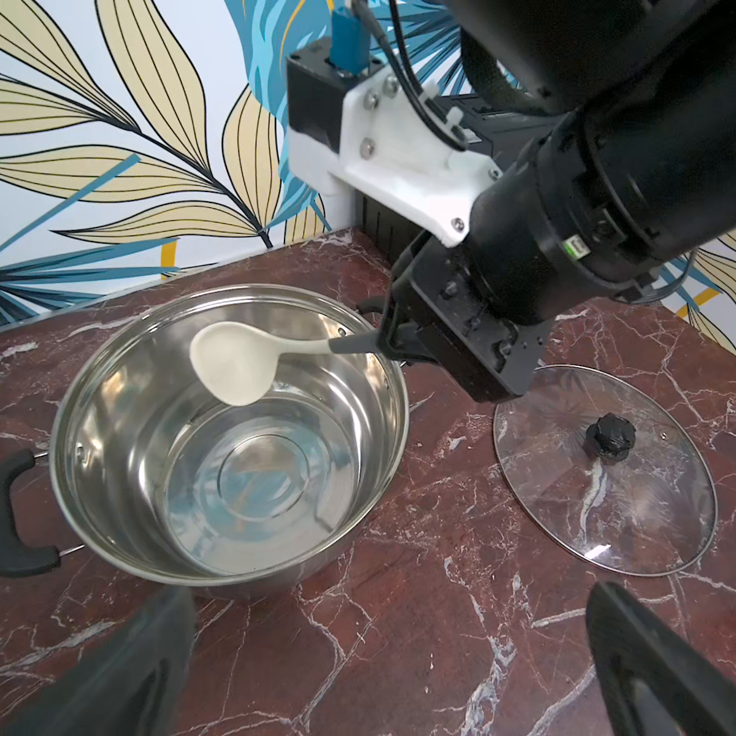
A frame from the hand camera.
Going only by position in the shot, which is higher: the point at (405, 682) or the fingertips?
The fingertips.
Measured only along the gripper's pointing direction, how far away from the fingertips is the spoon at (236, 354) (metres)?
0.279 metres.
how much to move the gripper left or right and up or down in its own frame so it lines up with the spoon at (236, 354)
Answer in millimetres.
Left 139 millimetres, then down 73 millimetres.
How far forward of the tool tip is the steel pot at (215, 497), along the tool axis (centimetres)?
23.5 centimetres.
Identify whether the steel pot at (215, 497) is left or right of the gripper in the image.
Left.
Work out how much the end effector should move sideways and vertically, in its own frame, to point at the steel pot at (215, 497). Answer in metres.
Left 0.164 metres, then down 0.193 metres.
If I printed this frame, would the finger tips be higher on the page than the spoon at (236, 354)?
No.
